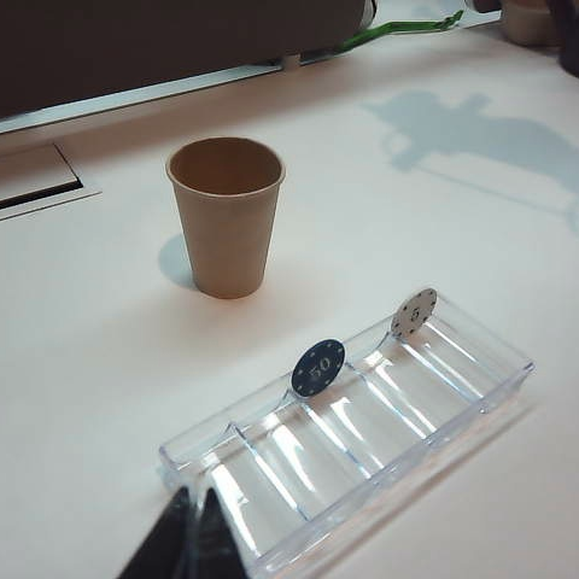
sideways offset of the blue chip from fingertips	right by 0.05 metres
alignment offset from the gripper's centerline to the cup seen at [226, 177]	left by 0.01 metres, down by 0.04 metres
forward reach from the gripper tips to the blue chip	0.18 metres
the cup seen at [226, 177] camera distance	0.38 metres
